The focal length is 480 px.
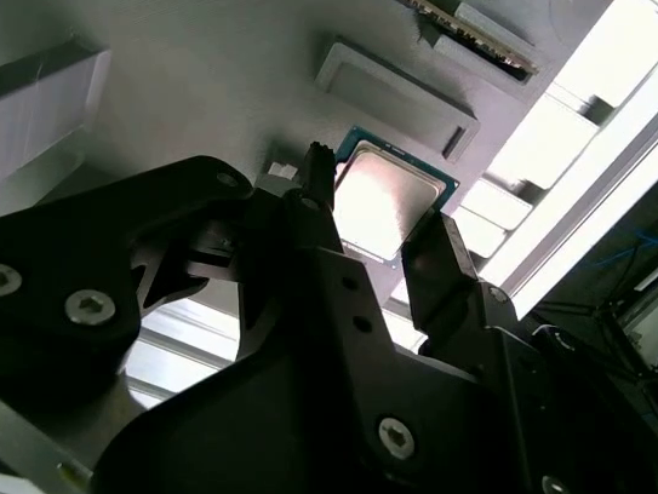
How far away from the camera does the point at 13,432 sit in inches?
2.47

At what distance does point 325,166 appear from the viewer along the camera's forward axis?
139mm

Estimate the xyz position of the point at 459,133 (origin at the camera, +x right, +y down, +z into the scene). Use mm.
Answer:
(46, -40, 168)

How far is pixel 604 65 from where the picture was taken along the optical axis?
169 millimetres

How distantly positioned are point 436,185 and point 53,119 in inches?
4.91

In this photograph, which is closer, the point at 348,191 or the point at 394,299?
the point at 348,191

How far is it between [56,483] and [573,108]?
19.2 cm

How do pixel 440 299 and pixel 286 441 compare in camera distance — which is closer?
pixel 286 441

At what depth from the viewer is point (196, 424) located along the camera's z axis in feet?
0.205

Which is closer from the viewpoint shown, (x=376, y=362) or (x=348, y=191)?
(x=376, y=362)

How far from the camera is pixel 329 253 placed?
0.315ft

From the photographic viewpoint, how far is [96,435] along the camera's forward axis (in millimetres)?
64

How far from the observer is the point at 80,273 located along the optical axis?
0.074m

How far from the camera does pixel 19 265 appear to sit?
0.232 ft

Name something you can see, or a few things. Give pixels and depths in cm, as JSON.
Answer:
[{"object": "cpu", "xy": [385, 200], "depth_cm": 15.2}]

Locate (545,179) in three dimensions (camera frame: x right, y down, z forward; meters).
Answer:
(0.090, -0.028, 0.195)

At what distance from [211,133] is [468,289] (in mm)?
112

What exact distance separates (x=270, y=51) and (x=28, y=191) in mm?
120
